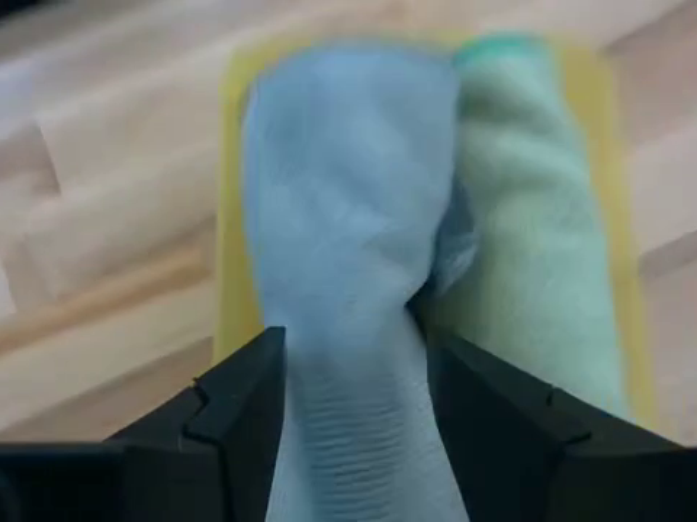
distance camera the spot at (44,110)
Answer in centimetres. I'd estimate 21 centimetres.
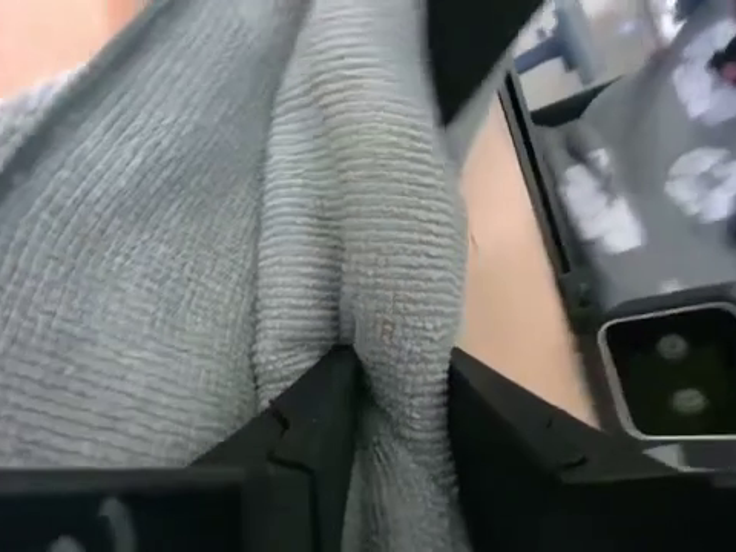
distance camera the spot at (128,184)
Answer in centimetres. I'd estimate 9 centimetres.
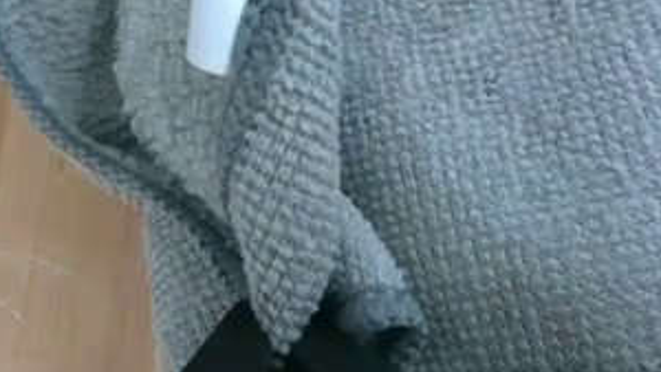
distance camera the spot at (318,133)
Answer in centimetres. I'd estimate 10 centimetres.
